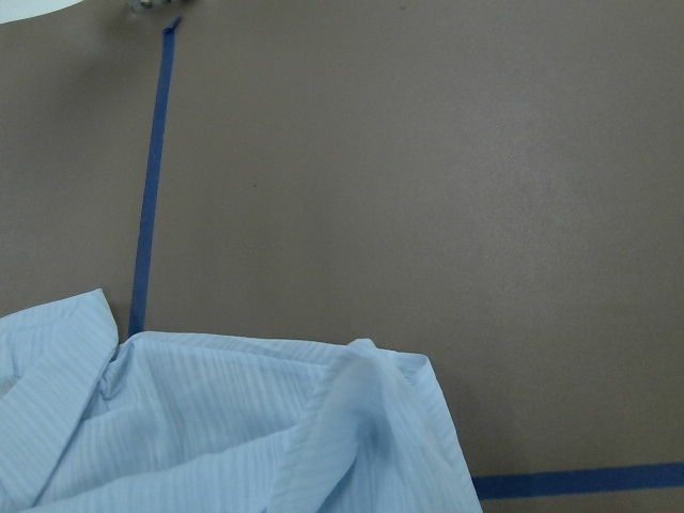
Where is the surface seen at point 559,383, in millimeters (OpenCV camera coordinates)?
(107, 63, 244)

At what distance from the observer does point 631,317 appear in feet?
0.82

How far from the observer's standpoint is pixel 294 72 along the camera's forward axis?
360 mm

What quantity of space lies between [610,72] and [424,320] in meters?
0.20

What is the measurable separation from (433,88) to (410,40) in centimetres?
4.8

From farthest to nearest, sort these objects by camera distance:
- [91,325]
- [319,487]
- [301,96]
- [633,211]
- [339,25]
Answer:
[339,25]
[301,96]
[91,325]
[633,211]
[319,487]

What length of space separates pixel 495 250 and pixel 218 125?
8.24 inches

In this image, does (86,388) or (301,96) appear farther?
(301,96)

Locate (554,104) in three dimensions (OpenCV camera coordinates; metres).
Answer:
(0.132, -0.095, 0.310)

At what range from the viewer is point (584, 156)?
29.2 cm

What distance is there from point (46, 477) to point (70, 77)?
0.30 metres

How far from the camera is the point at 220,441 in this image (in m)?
0.26

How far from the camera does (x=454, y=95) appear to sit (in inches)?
12.85

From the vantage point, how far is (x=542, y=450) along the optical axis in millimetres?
233

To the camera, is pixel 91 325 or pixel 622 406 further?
pixel 91 325

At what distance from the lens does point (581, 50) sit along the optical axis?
32.3 centimetres

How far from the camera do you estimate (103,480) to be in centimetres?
25.9

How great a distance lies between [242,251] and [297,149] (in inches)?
3.15

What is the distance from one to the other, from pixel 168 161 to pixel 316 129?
10.7 centimetres

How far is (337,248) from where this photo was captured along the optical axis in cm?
29.6

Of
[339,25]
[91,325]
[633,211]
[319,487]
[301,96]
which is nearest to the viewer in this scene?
[319,487]

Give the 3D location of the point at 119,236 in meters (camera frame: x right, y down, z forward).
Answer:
(-0.148, -0.012, 0.327)
